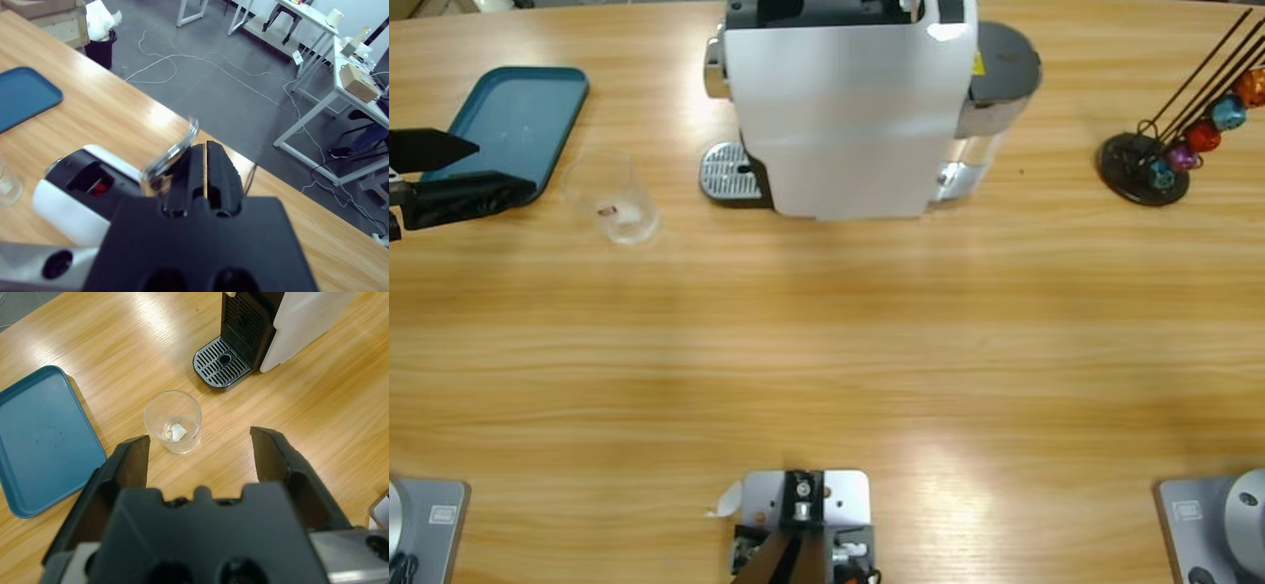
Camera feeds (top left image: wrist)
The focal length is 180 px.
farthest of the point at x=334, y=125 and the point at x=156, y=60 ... point at x=334, y=125
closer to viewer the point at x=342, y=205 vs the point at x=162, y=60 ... point at x=342, y=205
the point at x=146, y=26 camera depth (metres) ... 2.28
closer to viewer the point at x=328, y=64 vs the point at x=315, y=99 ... point at x=315, y=99
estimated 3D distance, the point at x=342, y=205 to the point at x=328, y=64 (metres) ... 2.73
